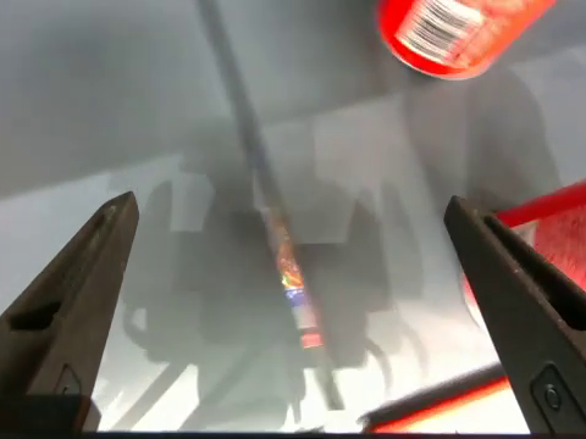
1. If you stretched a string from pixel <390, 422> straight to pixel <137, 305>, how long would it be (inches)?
about 4.8 in
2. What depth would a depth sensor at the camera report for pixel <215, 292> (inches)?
about 7.0 in
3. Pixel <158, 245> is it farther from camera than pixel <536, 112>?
nope
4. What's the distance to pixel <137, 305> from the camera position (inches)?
about 6.7 in
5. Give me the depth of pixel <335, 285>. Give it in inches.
about 7.3 in
